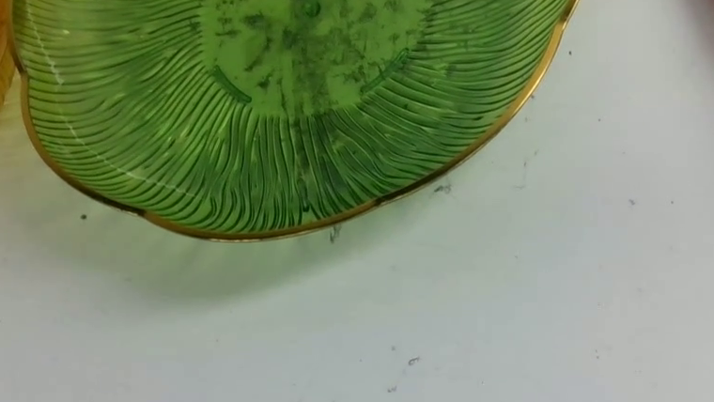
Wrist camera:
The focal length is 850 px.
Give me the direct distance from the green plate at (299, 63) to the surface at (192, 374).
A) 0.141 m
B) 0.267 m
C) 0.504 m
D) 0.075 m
A
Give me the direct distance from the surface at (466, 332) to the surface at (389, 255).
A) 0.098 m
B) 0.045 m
B
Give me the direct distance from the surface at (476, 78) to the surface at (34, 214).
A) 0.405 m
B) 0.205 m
B
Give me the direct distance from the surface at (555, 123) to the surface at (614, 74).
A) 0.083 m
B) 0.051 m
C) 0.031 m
C
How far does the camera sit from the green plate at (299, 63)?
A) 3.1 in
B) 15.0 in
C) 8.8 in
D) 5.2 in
B
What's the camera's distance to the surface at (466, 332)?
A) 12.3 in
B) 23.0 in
A
